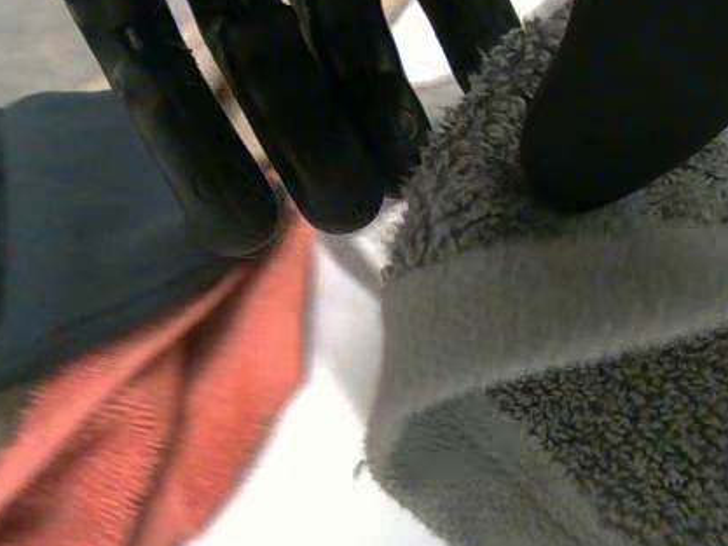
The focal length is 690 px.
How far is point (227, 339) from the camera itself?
0.827 ft

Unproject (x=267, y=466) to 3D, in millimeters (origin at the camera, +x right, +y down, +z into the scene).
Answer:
(-30, 62, 225)

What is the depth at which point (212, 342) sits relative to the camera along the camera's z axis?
256mm

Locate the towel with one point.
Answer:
(690, 388)

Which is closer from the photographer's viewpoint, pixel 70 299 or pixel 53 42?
pixel 70 299

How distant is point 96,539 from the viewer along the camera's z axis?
21.2 centimetres

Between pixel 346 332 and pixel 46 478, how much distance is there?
99 mm

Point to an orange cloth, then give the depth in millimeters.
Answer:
(149, 456), 216 millimeters

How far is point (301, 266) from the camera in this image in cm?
26.3

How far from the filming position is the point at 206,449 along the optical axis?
22.6cm

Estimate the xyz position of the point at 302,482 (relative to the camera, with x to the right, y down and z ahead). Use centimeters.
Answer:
(-1.8, 6.4, 21.4)

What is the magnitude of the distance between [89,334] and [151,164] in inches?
2.96

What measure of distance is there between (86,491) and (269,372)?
0.064 m

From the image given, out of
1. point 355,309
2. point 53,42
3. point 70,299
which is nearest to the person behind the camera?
point 70,299

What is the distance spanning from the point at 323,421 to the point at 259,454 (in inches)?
1.00

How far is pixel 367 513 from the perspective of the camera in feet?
0.638

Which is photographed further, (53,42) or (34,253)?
(53,42)

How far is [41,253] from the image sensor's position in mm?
214

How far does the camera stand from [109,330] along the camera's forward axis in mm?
211
